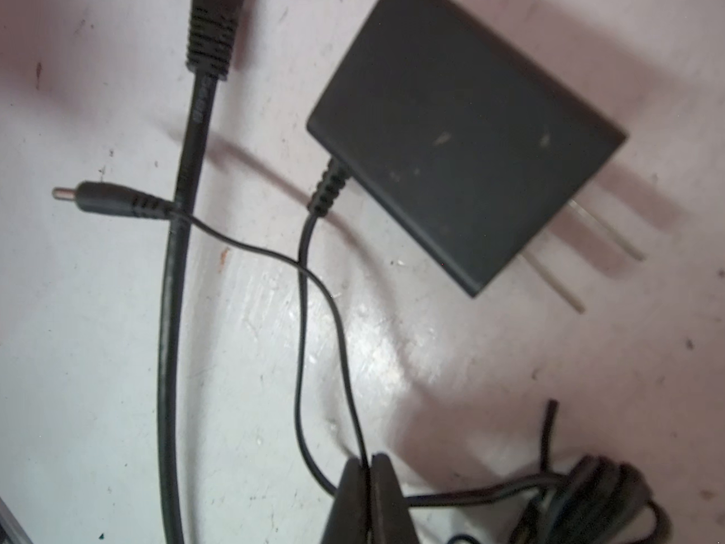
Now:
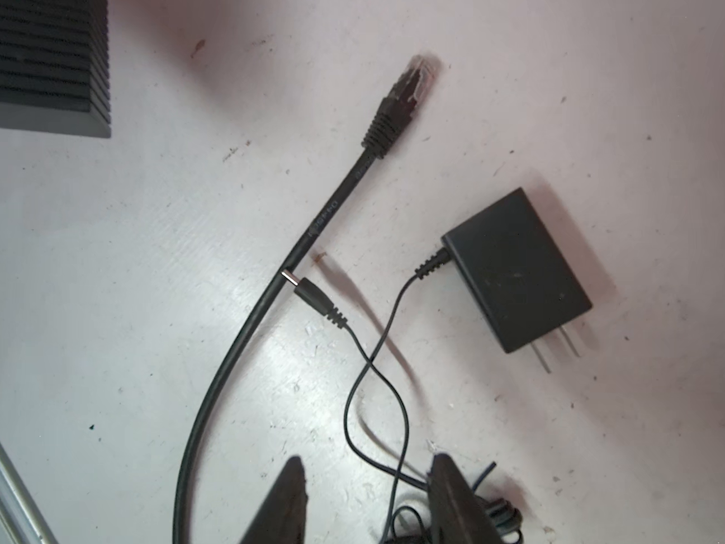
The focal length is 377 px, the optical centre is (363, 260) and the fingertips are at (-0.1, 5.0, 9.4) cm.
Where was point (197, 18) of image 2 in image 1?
[27, 41]
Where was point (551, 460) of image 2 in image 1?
[682, 460]
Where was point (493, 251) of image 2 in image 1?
[389, 114]
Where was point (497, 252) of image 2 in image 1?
[395, 113]
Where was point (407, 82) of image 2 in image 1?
out of view
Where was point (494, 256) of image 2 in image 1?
[393, 122]
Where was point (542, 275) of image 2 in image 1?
[495, 114]
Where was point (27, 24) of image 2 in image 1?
out of view
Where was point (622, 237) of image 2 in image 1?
out of view
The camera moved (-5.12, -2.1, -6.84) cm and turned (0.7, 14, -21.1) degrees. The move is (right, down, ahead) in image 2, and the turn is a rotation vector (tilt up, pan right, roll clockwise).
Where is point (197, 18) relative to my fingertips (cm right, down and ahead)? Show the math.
In image 1: (27, 41)
Lens distortion: small
With the camera's turn undone = (27, 41) rotated by (-0.7, -14, 21.1) degrees = (-35, -164)
Parallax in x = -35 - 197 = -232 px
Pixels from centre = -35 - 363 = -398 px
Depth = (focal length * move right - pixels from centre * move ahead) / parallax = (377 * (-5.12) - (-398) * (-6.84)) / (-232) = (-1930.24 - 2722.32) / (-232) = -4652.56 / (-232) = 20.1 cm
Right of the camera: about -8.8 cm
Down from the camera: about -12.2 cm
Offset = (right, down, depth) - fingertips = (-8.8, -12.2, 20.1) - (-0.1, 5.0, 9.4) = (-8.7, -17.2, 10.7) cm
Is that point where the fingertips would close? no
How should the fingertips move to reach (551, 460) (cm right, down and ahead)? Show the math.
In image 1: (682, 460)
Lens distortion: small
With the camera's turn undone = (682, 460) rotated by (-0.7, -14, 21.1) degrees = (475, 513)
Parallax in x = 475 - 551 = -76 px
Pixels from centre = 475 - 363 = 112 px
Depth = (focal length * move right - pixels from centre * move ahead) / parallax = (377 * (-5.12) - 112 * (-6.84)) / (-76) = (-1930.24 - (-766.08)) / (-76) = -1164.16 / (-76) = 15.3 cm
Right of the camera: about 7.7 cm
Down from the camera: about 7.7 cm
Offset = (right, down, depth) - fingertips = (7.7, 7.7, 15.3) - (-0.1, 5.0, 9.4) = (7.8, 2.7, 5.9) cm
Is that point where the fingertips would close? no
